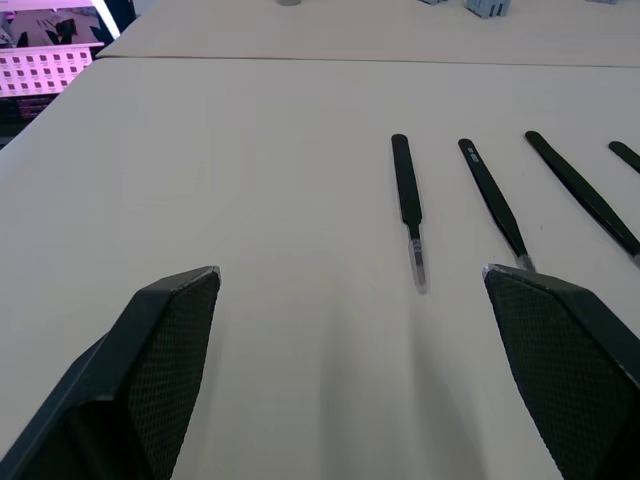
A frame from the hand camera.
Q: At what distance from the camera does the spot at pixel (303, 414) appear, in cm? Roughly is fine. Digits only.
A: 11
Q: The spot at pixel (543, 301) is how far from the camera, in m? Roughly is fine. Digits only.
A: 0.08
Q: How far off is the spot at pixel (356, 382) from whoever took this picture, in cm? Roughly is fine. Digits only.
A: 12
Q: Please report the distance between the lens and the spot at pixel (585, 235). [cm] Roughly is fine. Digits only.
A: 16
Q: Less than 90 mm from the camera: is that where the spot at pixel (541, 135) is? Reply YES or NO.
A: NO.
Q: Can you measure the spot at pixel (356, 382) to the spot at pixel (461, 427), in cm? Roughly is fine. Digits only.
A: 3
